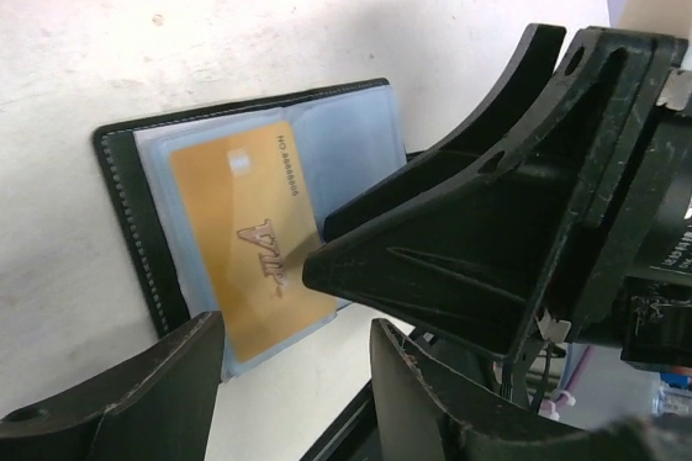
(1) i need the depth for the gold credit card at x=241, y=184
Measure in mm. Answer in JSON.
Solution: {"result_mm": 189}
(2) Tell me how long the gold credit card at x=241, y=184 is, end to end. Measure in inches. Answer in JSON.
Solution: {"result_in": 3}
